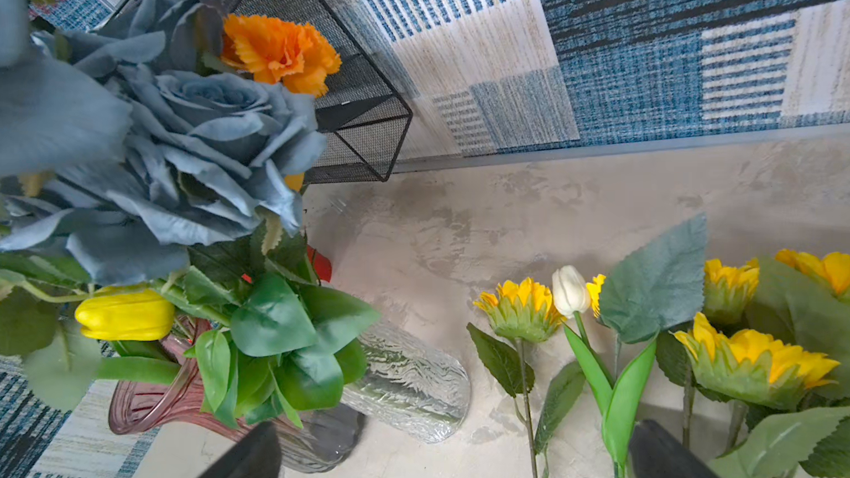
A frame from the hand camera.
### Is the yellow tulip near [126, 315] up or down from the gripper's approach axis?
Down

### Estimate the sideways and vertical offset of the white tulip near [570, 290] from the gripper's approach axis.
Right by 0.103 meters, then down by 0.107 meters

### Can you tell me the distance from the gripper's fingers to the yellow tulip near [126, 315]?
About 0.224 meters

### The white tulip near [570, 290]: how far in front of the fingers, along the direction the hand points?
About 0.223 meters

